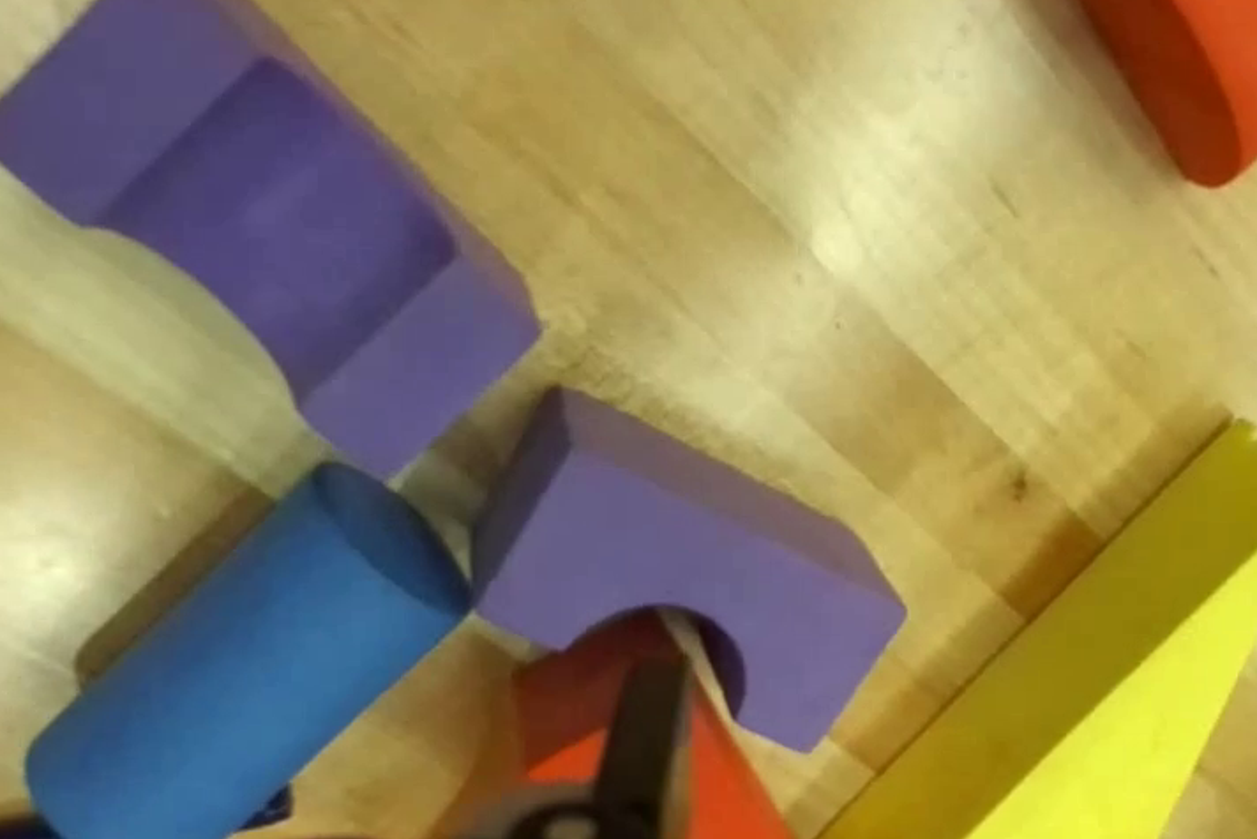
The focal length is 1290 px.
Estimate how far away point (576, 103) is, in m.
0.23
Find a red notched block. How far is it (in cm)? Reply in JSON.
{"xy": [744, 813], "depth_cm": 26.1}
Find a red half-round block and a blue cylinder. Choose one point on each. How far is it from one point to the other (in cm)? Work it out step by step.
Red half-round block: at (1243, 36), depth ≈ 21.8 cm
Blue cylinder: at (249, 672), depth ≈ 22.4 cm
Difference across the image ≈ 20.1 cm
Depth difference = 22.4 − 21.8 = 0.6 cm
Distance = √(difference across the image² + depth difference²) = √(20.1² + 0.6²) = 20.1 cm
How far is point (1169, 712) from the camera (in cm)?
27.2
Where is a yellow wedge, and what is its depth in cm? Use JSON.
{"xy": [1097, 748], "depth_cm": 27.3}
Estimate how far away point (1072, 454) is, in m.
0.29
